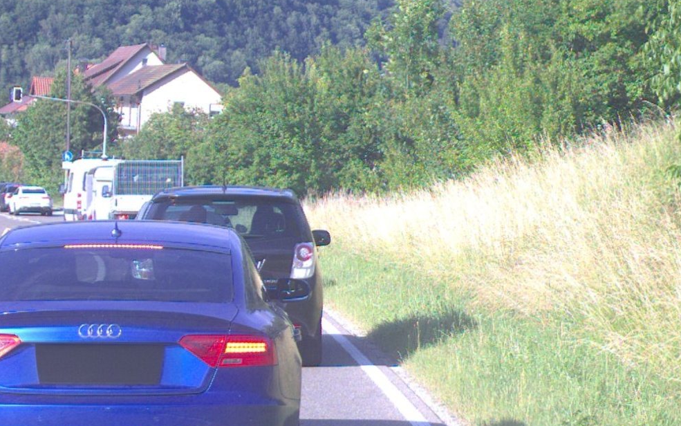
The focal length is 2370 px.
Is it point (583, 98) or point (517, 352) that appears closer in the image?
point (517, 352)

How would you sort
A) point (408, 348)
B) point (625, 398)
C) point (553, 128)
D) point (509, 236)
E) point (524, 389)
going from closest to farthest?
point (625, 398), point (524, 389), point (408, 348), point (509, 236), point (553, 128)

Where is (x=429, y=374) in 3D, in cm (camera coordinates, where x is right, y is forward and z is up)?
(77, 2050, -139)

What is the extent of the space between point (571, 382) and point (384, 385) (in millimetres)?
2529

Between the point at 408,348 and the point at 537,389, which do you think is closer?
the point at 537,389

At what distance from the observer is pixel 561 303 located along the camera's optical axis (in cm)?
2396

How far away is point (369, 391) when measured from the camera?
18457 millimetres

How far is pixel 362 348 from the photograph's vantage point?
23.7 metres

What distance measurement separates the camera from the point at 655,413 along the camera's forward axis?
46.4 feet

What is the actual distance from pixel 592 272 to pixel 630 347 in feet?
16.2

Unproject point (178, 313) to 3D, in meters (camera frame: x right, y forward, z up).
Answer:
(-0.72, 10.50, -0.44)

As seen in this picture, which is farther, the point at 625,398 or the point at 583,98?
the point at 583,98

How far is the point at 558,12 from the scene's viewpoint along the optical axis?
194 feet

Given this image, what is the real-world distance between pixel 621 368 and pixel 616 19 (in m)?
42.0

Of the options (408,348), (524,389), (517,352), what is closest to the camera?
(524,389)

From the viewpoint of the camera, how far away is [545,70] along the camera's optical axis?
2023 inches

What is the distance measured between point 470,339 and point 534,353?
1871mm

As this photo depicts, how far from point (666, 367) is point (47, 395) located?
7.58 metres

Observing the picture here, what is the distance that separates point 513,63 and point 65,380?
4713 cm

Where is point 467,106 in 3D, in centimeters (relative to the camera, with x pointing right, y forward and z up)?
(307, 5720, 255)

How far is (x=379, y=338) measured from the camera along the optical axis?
25.7 metres

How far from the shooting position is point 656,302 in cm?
2213

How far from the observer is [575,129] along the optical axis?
49.9m
